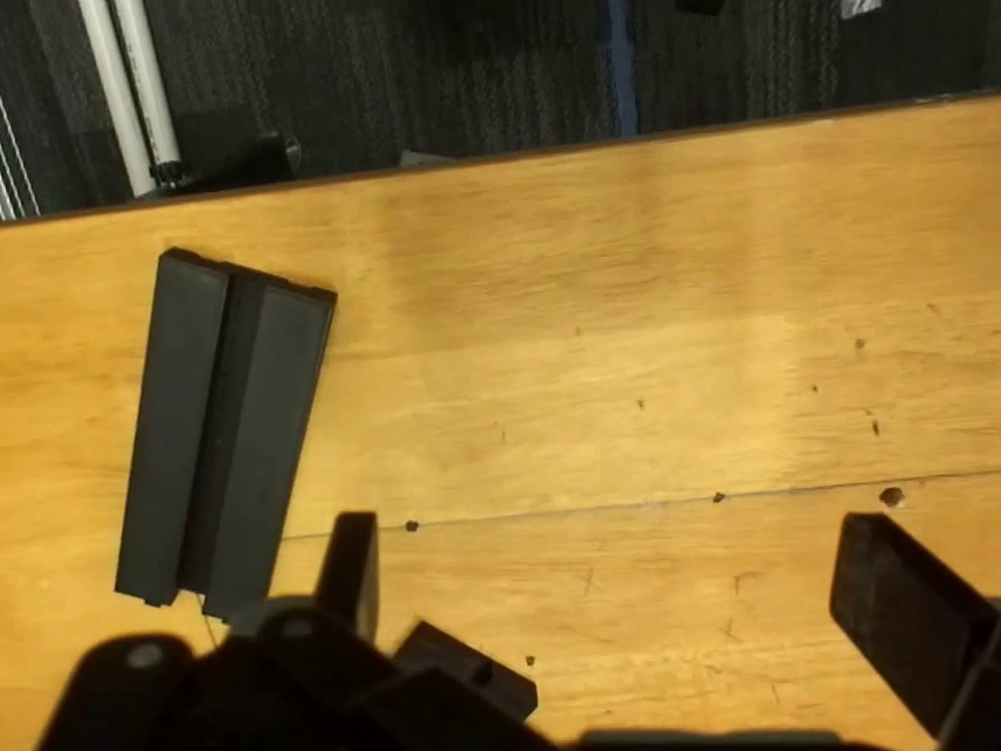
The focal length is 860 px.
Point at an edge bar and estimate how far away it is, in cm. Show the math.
Location: (229, 435)
Edge pixels: (137, 420), (299, 458)
Span in pixels = √((299 - 137)² + (458 - 420)²) = 166 px
True span ≈ 6.4 cm
Depth = focal length · true span / span in pixels = 860 · 6.4 / 166 = 33.2 cm
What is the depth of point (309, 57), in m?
1.071
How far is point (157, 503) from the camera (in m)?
0.345
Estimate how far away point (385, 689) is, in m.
0.094
